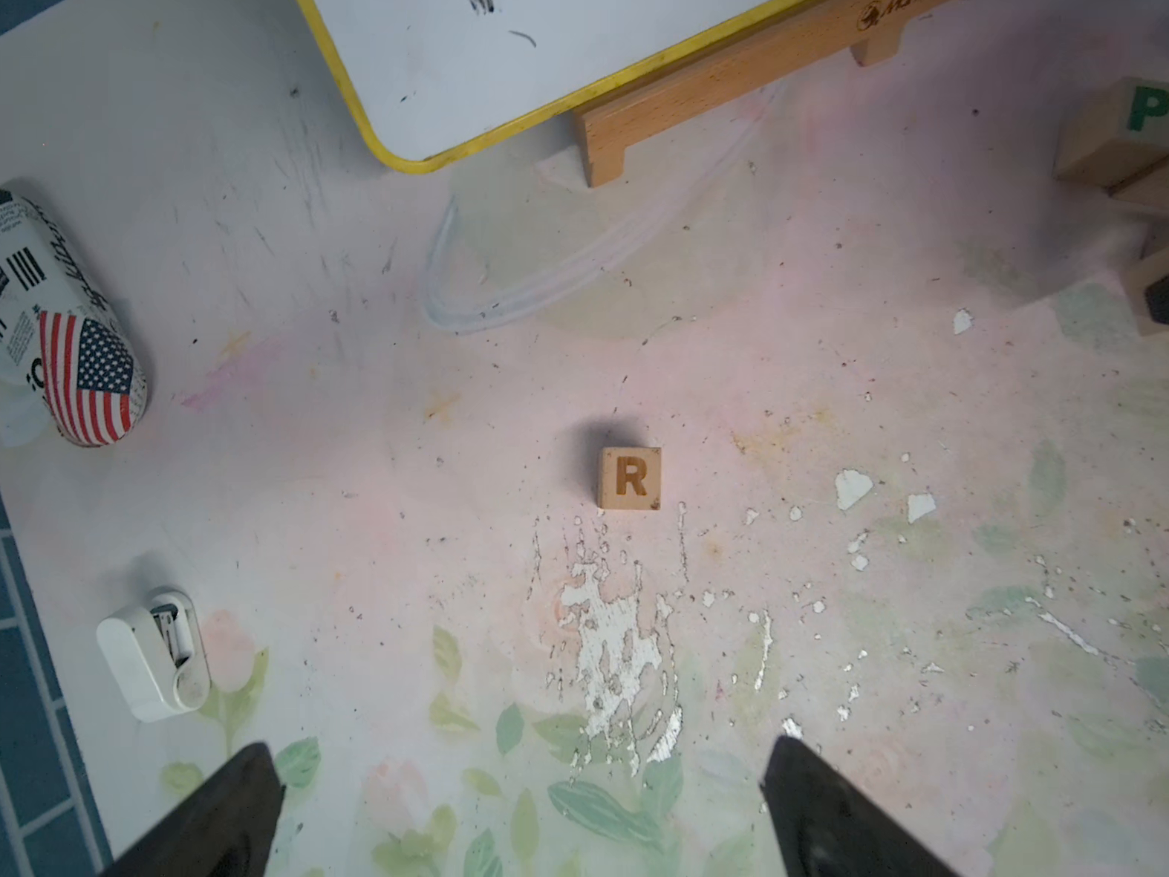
What would you say the width of the wooden block near (627, 463) is? (Unit: cm) A rough figure will do.
about 3 cm
